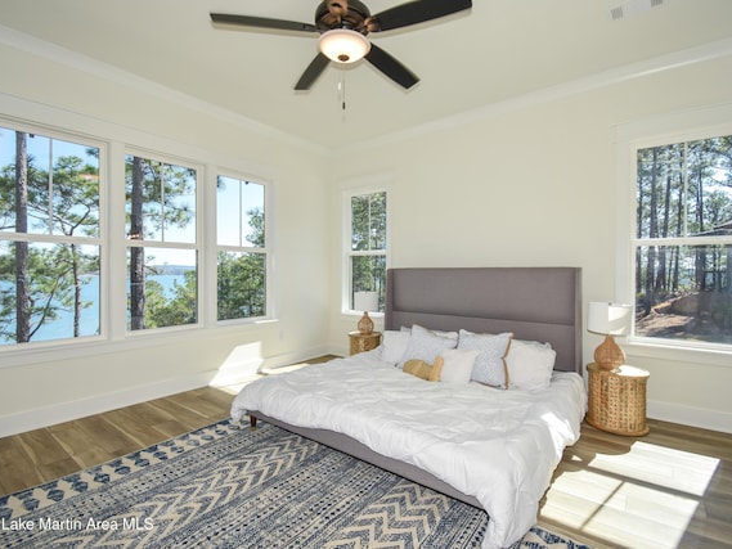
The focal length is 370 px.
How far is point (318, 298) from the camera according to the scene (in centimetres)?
560

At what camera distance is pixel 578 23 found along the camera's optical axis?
109 inches

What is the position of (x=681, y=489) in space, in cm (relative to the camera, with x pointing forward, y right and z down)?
(228, 190, 130)

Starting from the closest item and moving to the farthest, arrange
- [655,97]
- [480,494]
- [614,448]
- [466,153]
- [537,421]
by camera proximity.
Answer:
1. [480,494]
2. [537,421]
3. [614,448]
4. [655,97]
5. [466,153]

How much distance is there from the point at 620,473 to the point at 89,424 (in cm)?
403

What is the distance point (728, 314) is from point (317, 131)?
4.61m

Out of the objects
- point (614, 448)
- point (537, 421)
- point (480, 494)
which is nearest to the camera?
point (480, 494)

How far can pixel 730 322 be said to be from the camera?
311 cm

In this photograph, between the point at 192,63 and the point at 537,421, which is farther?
the point at 192,63

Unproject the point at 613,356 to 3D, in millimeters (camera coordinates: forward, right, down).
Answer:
(3121, 2043, 682)

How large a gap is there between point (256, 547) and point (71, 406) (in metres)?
2.49

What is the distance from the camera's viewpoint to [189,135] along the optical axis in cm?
404

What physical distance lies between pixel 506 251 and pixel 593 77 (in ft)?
5.84

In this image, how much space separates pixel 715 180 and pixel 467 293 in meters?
2.26

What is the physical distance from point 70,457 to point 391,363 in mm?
2551

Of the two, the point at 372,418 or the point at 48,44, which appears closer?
the point at 372,418

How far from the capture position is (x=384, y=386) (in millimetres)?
2820

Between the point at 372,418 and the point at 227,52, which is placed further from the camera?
the point at 227,52

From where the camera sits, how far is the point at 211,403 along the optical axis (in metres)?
3.69

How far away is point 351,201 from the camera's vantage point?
5.57 meters

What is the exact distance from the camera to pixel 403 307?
14.8ft

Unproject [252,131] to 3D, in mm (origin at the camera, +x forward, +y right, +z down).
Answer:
(4659, -1416, -1784)

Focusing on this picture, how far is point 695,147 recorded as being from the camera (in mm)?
3250
